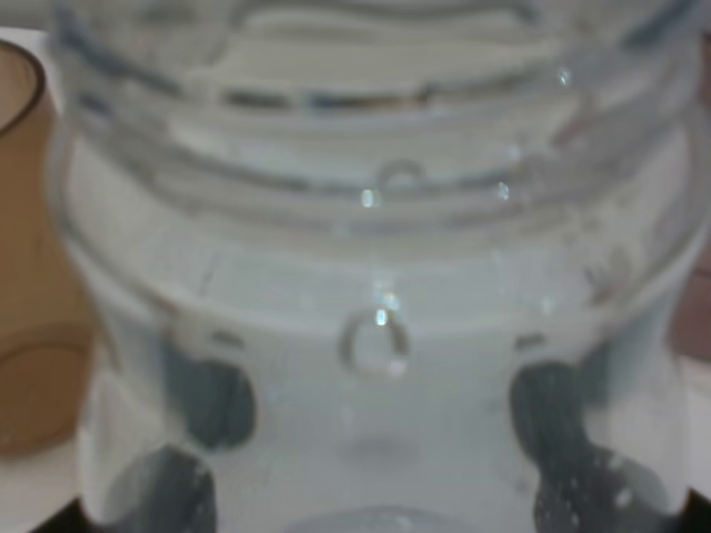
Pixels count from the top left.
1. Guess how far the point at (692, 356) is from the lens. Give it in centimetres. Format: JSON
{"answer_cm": 21.5}
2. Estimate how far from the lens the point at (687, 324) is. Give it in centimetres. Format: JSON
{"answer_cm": 21.5}
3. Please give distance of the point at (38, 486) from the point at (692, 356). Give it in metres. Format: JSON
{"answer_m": 0.201}
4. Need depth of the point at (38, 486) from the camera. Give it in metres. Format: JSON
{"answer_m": 0.190}
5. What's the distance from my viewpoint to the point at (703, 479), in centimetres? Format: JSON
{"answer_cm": 19.0}
